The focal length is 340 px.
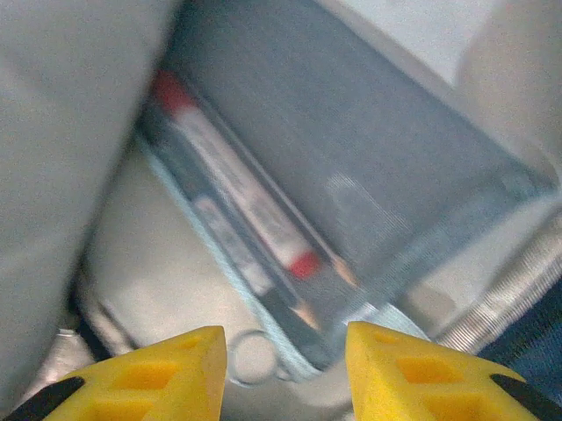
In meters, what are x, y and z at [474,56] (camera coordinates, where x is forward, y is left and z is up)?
(0.156, -0.088, 0.071)

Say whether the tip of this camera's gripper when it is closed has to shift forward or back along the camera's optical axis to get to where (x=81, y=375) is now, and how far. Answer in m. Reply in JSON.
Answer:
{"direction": "back", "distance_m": 0.027}

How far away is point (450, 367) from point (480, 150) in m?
0.12

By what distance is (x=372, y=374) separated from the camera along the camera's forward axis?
69 mm

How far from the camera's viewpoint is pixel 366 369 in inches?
2.92

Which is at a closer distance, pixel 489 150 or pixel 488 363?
pixel 488 363

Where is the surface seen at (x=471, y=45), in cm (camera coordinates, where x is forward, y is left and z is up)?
(15.7, -8.7, 7.6)

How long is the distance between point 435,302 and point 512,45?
12.1 cm

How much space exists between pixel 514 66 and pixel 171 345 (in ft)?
0.57

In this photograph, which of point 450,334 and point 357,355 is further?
point 450,334

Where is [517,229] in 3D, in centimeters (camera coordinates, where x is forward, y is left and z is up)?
(15.0, -10.3, -0.8)

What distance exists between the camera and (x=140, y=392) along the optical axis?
0.06 metres

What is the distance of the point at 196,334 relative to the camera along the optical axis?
0.277 ft

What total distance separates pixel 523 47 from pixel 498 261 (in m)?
0.10

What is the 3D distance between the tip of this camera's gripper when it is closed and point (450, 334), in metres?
0.10

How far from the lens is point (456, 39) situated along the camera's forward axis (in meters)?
0.16

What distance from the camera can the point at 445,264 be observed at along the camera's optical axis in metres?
0.16

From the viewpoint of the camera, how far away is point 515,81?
0.15m

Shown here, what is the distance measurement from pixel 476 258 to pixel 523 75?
0.08 m

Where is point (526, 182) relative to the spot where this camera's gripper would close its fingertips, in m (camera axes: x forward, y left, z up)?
(0.054, -0.105, 0.048)

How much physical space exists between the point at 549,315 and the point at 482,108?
9.4cm

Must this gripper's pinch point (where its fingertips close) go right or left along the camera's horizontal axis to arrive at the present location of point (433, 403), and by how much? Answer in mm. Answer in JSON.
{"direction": "right", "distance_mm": 25}

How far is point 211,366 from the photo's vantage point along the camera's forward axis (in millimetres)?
79

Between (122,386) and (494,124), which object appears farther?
(494,124)

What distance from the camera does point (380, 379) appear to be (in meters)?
0.06
